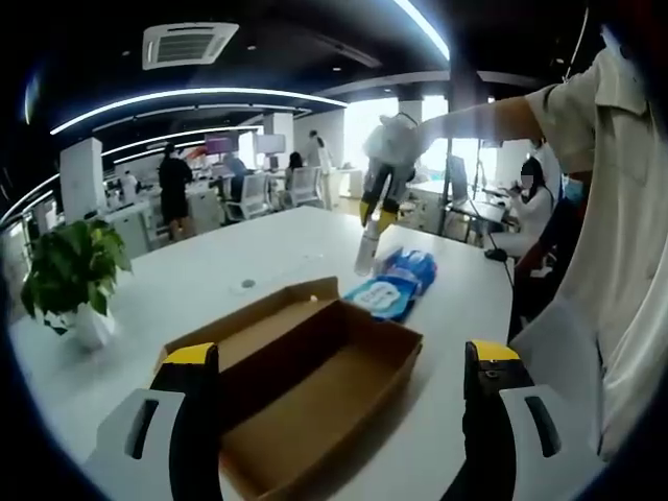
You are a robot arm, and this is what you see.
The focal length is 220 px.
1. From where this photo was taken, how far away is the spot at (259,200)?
2649 millimetres
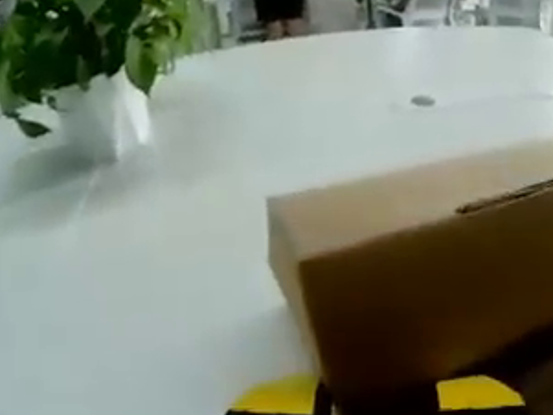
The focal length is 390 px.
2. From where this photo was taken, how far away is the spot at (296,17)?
2581 millimetres
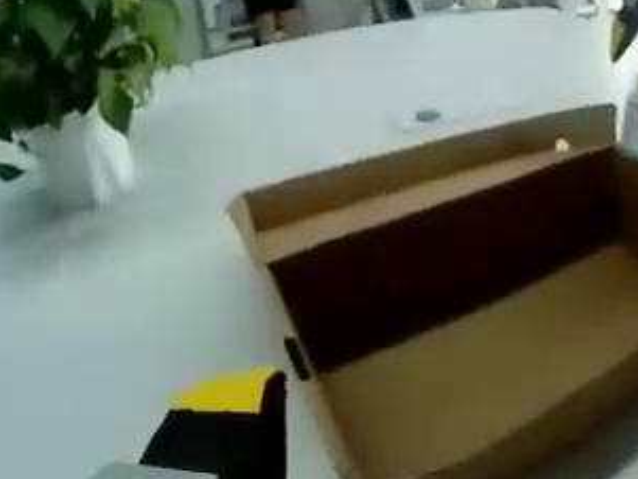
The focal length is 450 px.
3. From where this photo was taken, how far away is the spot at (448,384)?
273 millimetres
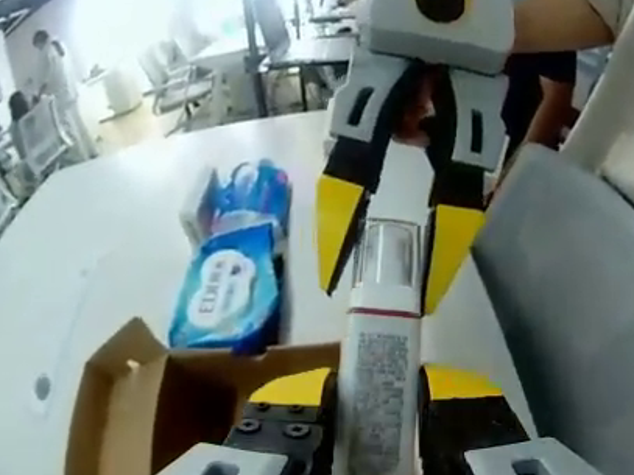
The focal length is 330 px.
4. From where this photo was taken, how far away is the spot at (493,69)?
134 millimetres
